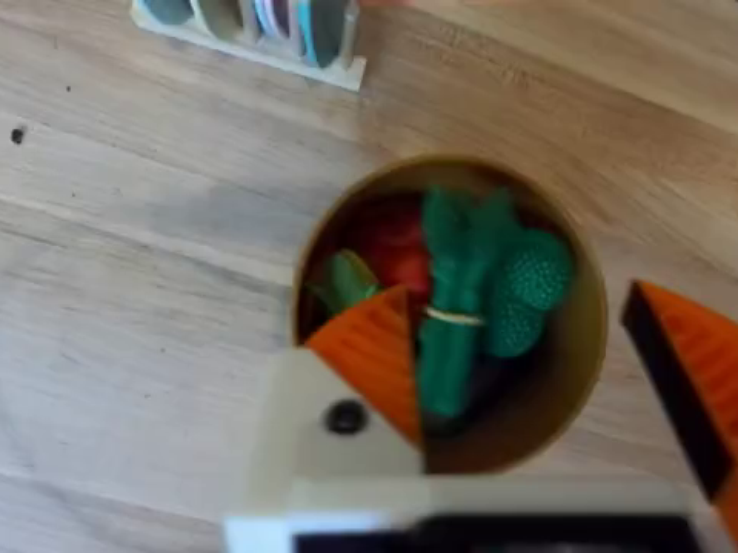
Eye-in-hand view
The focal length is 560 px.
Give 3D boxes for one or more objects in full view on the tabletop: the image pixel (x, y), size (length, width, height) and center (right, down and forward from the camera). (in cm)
brown bowl: [557, 381]; [14.0, 12.1, 9.6]; [3.6, 1.4, 28.5] cm

